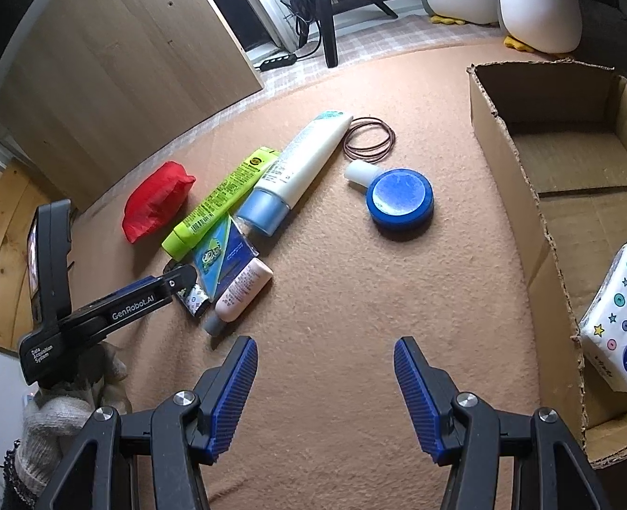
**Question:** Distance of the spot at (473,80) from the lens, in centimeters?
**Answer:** 15.6 centimeters

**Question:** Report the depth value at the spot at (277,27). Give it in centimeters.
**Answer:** 37.9 centimeters

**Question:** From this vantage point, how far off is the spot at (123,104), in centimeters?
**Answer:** 37.8 centimeters

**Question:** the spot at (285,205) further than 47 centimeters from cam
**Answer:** no

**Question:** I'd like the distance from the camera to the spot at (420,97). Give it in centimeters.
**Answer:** 25.4 centimeters

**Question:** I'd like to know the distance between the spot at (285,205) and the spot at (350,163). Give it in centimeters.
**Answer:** 6.5 centimeters

